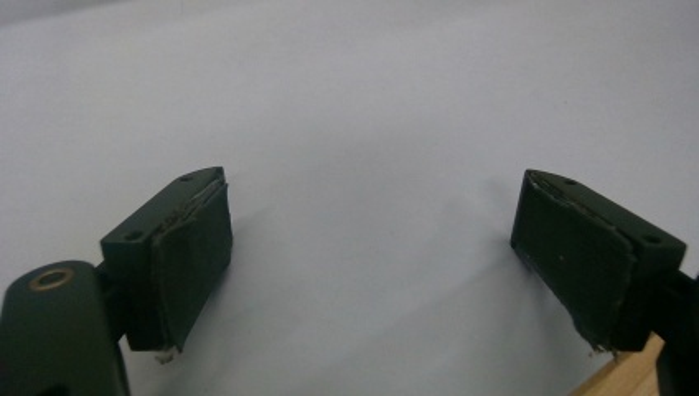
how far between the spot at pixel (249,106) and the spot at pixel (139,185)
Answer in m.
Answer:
That's roughly 0.047 m.
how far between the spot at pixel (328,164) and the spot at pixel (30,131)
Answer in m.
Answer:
That's roughly 0.107 m.
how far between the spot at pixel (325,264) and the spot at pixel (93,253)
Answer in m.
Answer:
That's roughly 0.066 m.
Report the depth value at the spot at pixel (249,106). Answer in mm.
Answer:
Maybe 135 mm.
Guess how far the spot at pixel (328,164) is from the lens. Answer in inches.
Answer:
It's roughly 4.7 in from the lens.
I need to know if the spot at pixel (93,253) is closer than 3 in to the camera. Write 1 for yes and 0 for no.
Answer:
0
